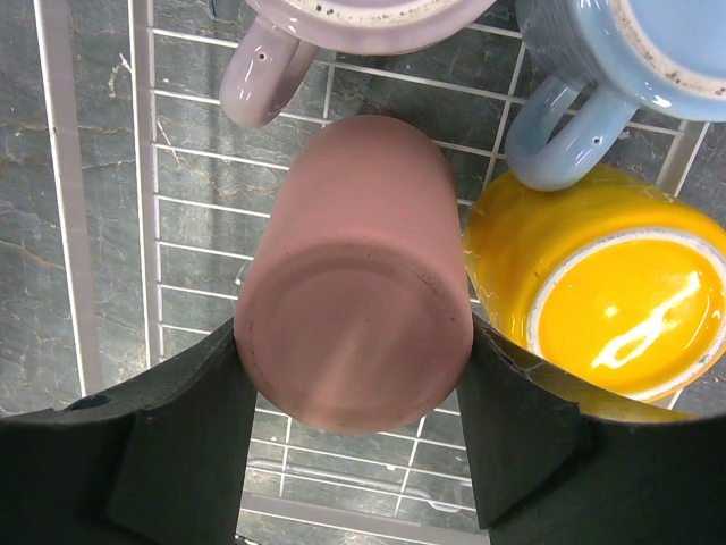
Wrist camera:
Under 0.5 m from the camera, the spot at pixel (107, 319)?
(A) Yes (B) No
(A)
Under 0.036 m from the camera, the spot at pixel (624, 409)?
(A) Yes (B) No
(B)
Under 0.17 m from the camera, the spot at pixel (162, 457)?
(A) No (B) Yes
(B)
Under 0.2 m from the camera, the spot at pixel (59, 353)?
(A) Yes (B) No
(B)
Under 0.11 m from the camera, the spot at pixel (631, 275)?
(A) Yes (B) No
(B)
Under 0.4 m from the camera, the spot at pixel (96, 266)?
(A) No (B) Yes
(B)
